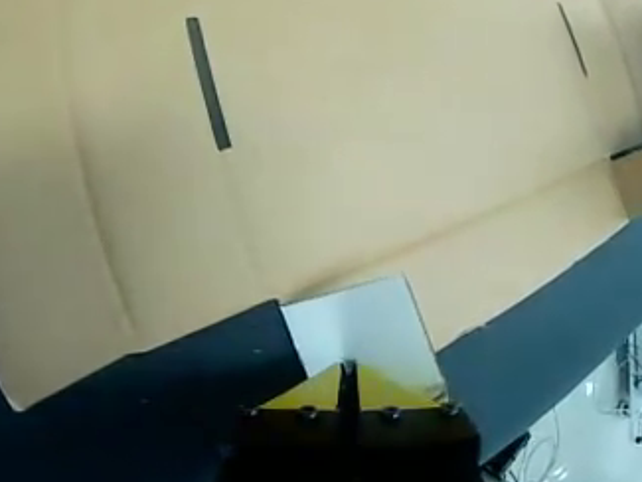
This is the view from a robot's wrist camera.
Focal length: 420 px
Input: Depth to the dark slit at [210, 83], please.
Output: 4.6 in.
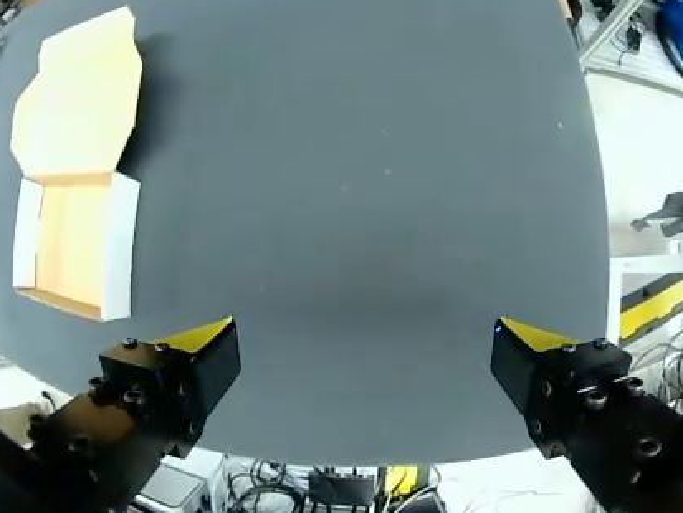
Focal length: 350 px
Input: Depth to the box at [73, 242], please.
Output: 12.7 in.
